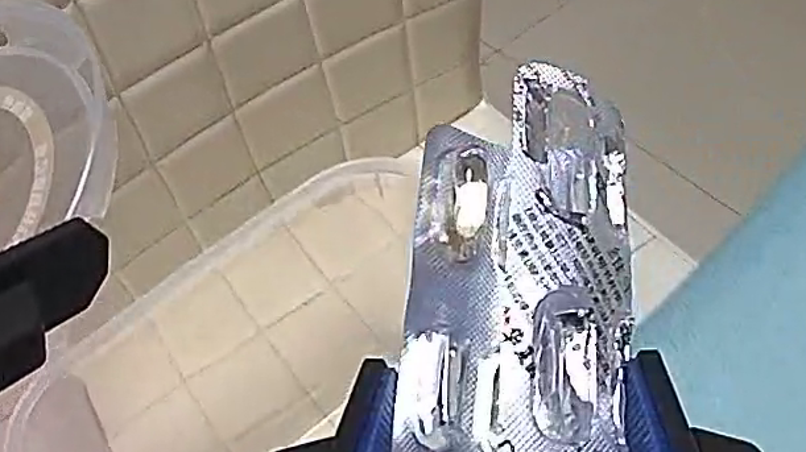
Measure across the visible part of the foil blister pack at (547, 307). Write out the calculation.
Real size: about 3.5 cm
Endpoints: (408, 301), (632, 311)
Size in the image = sqrt((632 - 408)^2 + (311 - 301)^2) = 224 px
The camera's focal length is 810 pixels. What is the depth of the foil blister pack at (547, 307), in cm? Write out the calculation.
Depth = focal length * real size / size in the image = 810 * 3.5 / 224 = 12.7 cm
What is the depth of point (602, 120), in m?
0.141
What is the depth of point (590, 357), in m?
0.113
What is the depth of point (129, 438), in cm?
47.7
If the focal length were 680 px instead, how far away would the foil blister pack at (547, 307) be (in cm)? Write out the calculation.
Depth = focal length * real size / size in the image = 680 * 3.5 / 224 = 10.6 cm
